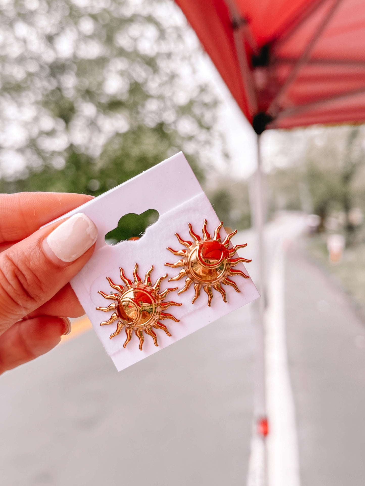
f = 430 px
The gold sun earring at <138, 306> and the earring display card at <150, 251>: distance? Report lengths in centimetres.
1.8cm

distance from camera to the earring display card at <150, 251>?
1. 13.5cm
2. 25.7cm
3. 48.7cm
1

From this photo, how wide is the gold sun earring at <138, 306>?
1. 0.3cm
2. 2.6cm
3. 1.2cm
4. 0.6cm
2

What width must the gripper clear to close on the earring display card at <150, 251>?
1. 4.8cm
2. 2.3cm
1

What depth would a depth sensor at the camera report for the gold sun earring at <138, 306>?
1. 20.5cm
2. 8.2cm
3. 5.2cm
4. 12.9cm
4

